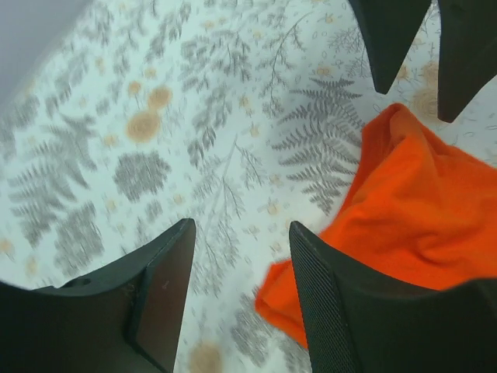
1. The fabric at [416, 217] left of the gripper? (Y/N)
N
2. If the hand keeps moving straight where it points, how far until the fingertips are level with the fabric at [416, 217], in centimetres? Reply in plain English.
4.4 cm along the approach axis.
